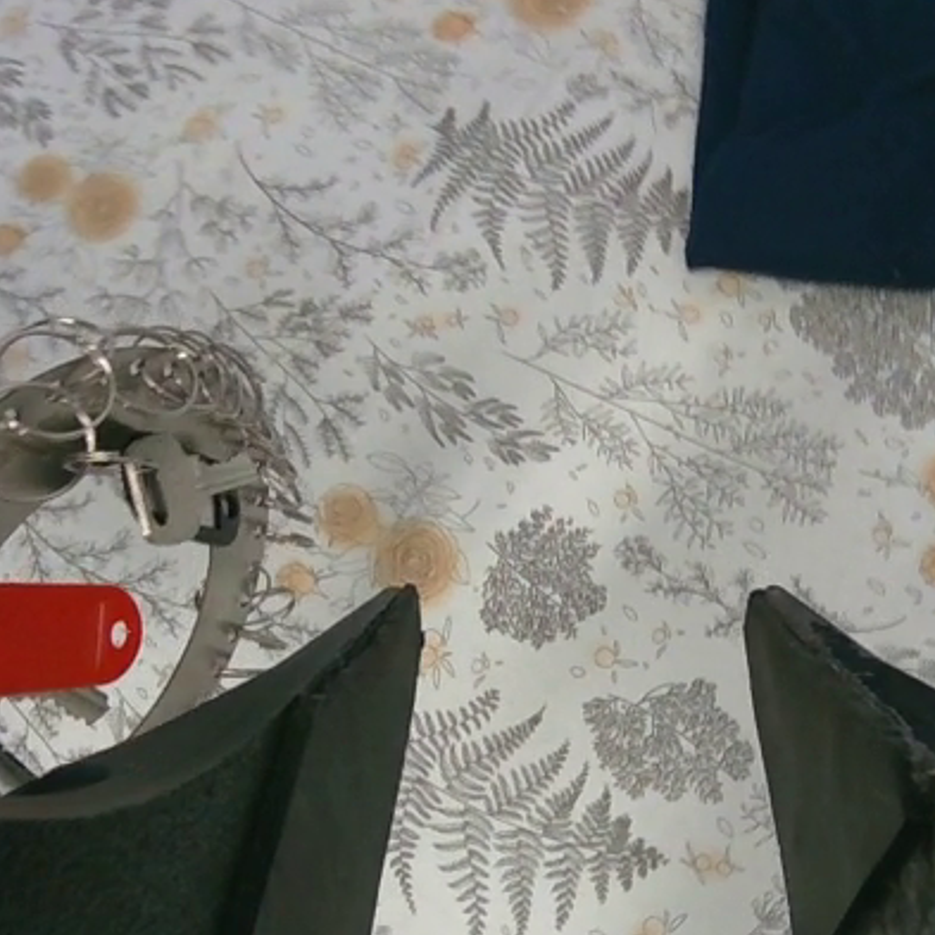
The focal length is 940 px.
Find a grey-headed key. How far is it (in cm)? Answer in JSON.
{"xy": [170, 484], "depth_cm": 20.8}
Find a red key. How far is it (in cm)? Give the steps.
Position in the image: (34, 638)
Opposite edges: (39, 584), (39, 691)
Apparent size = 691 - 584 = 107 px
Actual size ≈ 2.3 cm
Distance from the camera = focal length · actual size / apparent size = 940 · 2.3 / 107 = 20.2 cm
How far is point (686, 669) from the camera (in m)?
0.411
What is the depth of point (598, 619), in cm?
41.9
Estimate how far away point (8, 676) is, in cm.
18.8
